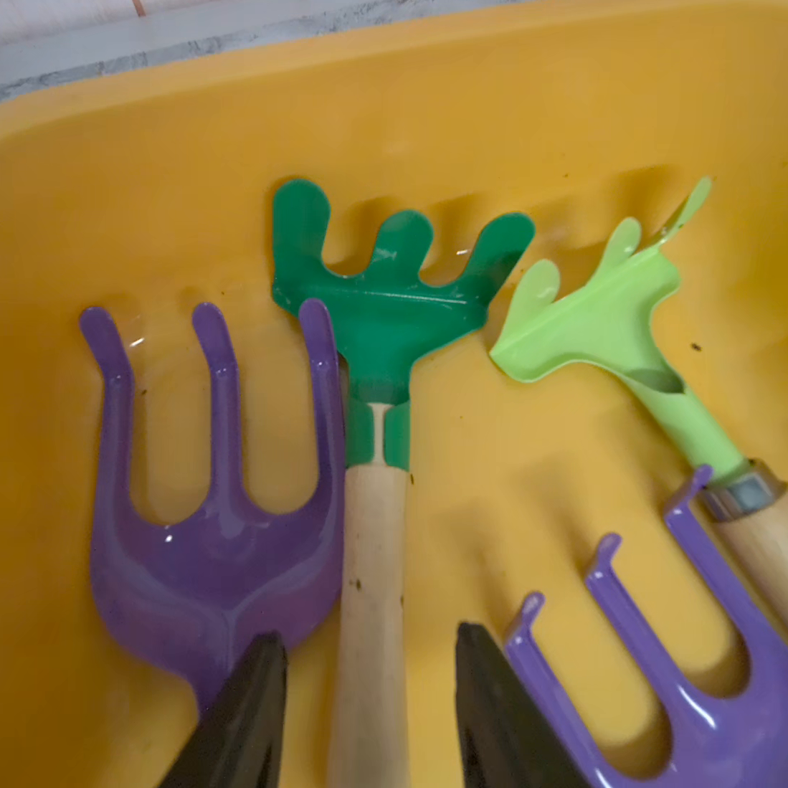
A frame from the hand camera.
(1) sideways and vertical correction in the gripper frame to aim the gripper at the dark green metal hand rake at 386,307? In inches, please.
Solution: 0.2 inches to the right, 1.5 inches up
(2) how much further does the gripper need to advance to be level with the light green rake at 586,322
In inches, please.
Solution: About 3.0 inches
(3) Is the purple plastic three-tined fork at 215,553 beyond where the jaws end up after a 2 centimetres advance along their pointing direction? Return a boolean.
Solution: True
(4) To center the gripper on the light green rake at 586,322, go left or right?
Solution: Right
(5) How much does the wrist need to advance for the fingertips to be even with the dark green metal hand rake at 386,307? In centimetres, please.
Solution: About 7.6 centimetres
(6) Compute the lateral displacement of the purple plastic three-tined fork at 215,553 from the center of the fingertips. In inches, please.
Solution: 1.7 inches to the left
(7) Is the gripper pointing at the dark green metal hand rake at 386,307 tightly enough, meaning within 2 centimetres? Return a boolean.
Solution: False
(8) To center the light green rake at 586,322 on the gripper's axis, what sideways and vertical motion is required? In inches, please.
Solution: 2.6 inches to the right, 1.3 inches up
